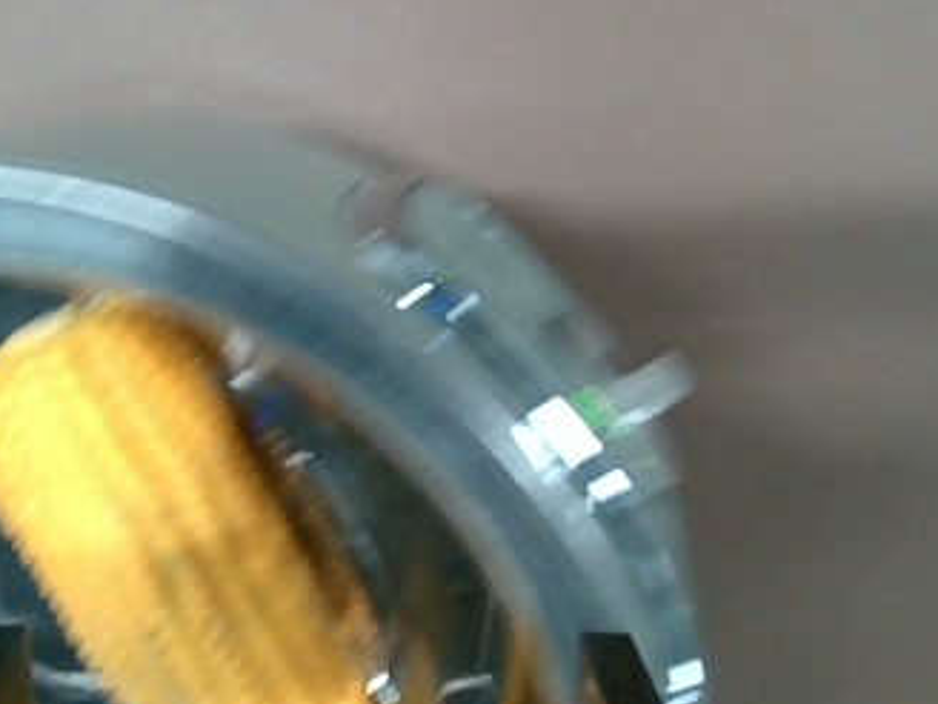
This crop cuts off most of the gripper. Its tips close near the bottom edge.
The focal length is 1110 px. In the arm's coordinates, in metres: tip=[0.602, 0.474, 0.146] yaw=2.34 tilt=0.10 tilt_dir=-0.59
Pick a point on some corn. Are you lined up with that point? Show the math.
Corn: at (193, 625)
Going straight down, the gripper lands at: (372, 479)
Offset right in the image ≈ -0.032 m
Offset up in the image ≈ -0.019 m
Image right, in the arm's axes = (cos(yaw), sin(yaw)) = (cos(2.34), sin(2.34)) = (-0.696, 0.718)
Image up, in the arm's axes = (-sin(yaw), cos(yaw)) = (-0.718, -0.696)
Move = offset right · image right + offset up · image up = -0.032 · (-0.696, 0.718) + (-0.019) · (-0.718, -0.696) = (0.036, -0.010) m
Goal = tip + move = (0.602, 0.474) + (0.036, -0.010) = (0.638, 0.464) m
Distance to move = √(0.036² + (-0.010)²) = 0.037 m
Lined up (within 0.02 m)? 0.037 ≥ 0.02, so no
